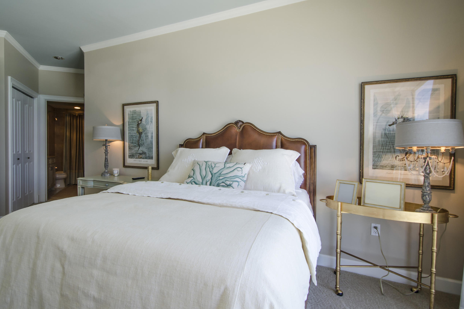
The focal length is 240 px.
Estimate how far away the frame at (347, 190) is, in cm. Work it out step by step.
Edges: (335, 190), (357, 193)
True size ≈ 18.9 cm
Size in the image = √((357 - 335)² + (193 - 190)²) = 22 px
Distance = focal length × true size / size in the image = 240 × 18.9 / 22 = 206.2 cm
